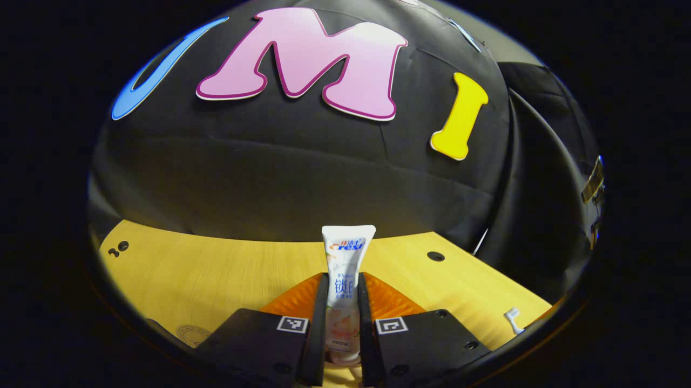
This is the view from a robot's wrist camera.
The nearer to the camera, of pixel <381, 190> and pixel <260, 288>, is pixel <260, 288>.
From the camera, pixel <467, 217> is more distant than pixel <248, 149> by 12 inches.
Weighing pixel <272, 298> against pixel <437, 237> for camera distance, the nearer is pixel <272, 298>.
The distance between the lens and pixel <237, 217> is 12 inches.
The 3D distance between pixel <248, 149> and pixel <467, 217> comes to 29 inches.
